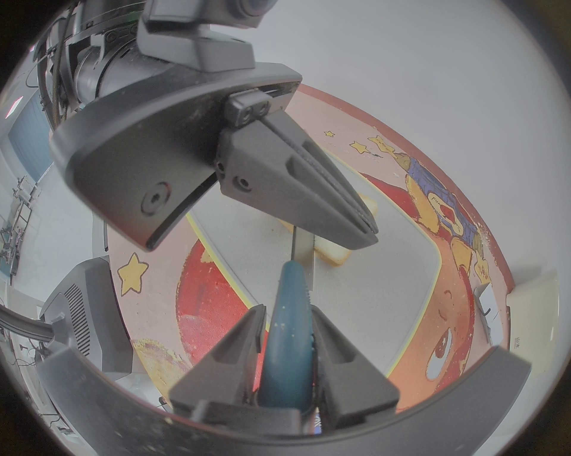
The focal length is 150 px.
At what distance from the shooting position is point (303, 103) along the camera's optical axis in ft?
1.03

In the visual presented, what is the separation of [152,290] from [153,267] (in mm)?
21

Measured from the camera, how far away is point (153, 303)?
99 millimetres

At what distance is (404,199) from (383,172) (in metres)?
0.06

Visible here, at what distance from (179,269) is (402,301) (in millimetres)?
208

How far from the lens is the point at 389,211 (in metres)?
0.17

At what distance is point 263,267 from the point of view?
12.4 centimetres

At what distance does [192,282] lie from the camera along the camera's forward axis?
4.45 inches

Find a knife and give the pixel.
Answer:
[288,321]

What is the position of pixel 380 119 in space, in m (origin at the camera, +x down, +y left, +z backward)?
(-0.295, -0.259, -0.324)

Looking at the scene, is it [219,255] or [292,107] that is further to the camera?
[292,107]

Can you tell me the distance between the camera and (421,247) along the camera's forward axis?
0.15m

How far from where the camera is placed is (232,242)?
13.1cm

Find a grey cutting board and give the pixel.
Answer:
(386, 297)

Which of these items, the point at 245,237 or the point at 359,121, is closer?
the point at 245,237

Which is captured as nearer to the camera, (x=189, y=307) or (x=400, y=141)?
(x=189, y=307)

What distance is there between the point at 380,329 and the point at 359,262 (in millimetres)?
64

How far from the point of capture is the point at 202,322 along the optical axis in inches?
3.93

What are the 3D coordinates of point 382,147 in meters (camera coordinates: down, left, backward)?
(-0.155, -0.187, -0.248)
